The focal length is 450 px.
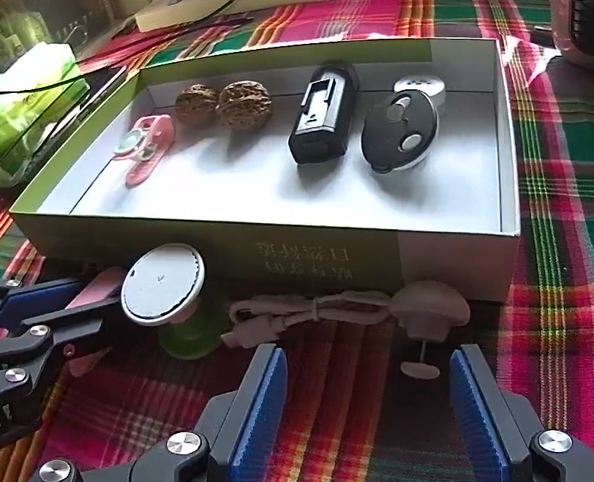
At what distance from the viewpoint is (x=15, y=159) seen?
35.0 centimetres

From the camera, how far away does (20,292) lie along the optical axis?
0.163 metres

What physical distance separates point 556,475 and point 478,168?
0.153m

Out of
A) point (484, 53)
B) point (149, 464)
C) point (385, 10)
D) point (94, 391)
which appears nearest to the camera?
point (149, 464)

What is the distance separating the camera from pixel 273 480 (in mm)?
126

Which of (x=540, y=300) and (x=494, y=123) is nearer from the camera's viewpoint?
(x=540, y=300)

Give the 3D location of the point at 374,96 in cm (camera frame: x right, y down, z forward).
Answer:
(4.4, -8.4, 24.9)

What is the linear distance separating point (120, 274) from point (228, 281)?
0.171 feet

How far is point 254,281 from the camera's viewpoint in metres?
0.176

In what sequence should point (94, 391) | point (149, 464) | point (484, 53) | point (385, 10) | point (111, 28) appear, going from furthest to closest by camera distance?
point (111, 28) > point (385, 10) > point (484, 53) > point (94, 391) > point (149, 464)

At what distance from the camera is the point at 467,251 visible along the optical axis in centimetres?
13.0

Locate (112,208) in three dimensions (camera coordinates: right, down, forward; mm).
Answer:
(-106, -18, 241)

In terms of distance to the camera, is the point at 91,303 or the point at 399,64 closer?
the point at 91,303

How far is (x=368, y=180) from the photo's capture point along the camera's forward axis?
0.667ft

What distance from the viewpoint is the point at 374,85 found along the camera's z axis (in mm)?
249

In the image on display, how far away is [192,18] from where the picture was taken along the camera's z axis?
46.3 centimetres

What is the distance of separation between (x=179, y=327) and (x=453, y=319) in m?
0.098

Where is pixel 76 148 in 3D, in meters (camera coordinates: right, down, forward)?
(-0.136, -0.055, 0.248)

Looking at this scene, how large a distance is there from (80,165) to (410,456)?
23.9cm

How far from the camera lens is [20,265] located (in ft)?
0.776

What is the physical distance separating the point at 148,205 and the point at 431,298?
163 millimetres

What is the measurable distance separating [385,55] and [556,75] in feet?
0.364

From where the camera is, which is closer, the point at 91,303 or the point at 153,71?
the point at 91,303
